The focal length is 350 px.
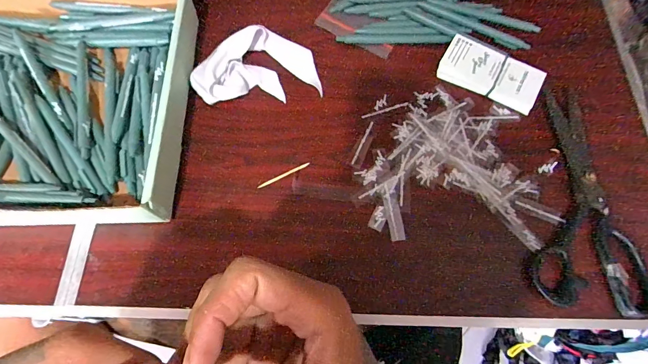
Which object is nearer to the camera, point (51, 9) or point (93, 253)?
point (93, 253)

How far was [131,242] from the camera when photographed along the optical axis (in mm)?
336

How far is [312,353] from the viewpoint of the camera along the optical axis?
0.535ft

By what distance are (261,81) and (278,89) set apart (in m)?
0.021

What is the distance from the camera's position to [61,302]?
0.314 meters

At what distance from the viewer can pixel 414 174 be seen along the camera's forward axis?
370mm

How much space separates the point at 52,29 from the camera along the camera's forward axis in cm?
39.6

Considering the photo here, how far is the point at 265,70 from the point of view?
1.323 feet

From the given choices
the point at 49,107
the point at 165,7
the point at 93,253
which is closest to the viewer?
the point at 93,253

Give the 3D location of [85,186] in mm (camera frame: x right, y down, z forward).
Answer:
(-230, 5, 338)

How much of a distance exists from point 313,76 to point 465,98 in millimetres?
176

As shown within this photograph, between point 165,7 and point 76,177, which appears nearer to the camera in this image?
point 76,177

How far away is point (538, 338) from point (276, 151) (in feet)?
2.900

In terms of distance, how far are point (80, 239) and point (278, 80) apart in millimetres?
256

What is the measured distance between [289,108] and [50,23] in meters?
0.289

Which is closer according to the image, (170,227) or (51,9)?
(170,227)

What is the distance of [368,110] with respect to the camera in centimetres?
39.7

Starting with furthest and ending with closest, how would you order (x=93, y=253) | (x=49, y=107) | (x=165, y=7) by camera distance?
(x=165, y=7) > (x=49, y=107) > (x=93, y=253)

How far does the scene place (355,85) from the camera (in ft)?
1.333

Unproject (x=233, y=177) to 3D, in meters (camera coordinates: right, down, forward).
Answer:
(-0.093, -0.005, 0.363)

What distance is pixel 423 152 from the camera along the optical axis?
37.7cm

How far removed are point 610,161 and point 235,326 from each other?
0.413 m

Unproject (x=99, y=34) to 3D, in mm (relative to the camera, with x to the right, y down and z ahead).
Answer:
(-253, -166, 395)
